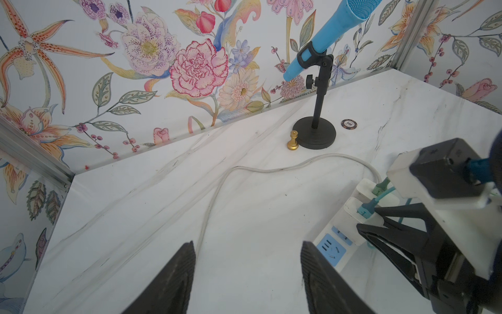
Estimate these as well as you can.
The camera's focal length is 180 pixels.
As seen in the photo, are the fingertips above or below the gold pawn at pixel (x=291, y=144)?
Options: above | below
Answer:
below
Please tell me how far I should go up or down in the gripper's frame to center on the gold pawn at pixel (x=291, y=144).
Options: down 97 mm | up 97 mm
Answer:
down 97 mm
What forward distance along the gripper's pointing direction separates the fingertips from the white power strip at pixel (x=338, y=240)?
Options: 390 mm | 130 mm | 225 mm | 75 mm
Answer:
130 mm
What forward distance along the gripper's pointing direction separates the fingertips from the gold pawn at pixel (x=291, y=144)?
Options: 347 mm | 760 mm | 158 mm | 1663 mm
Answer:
347 mm
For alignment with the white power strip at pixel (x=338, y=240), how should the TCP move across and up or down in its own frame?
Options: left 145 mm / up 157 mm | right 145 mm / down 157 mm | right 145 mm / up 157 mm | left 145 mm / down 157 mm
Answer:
right 145 mm / down 157 mm
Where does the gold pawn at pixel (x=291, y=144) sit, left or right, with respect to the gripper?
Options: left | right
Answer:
right
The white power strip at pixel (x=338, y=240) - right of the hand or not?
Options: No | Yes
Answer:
Yes
